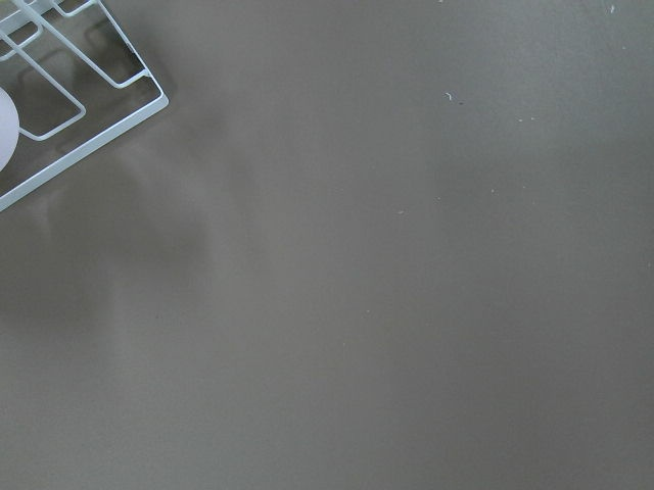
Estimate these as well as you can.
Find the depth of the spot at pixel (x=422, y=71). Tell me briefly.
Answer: I'd say 39.3 centimeters.
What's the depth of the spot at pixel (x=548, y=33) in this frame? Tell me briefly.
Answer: Depth: 40.1 centimeters.
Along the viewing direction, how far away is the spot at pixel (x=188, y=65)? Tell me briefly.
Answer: It's about 39.2 centimeters away.
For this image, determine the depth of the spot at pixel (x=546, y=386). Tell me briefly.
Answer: I'd estimate 35.4 centimeters.
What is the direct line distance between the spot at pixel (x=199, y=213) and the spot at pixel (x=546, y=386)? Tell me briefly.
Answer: Around 29.4 centimeters.
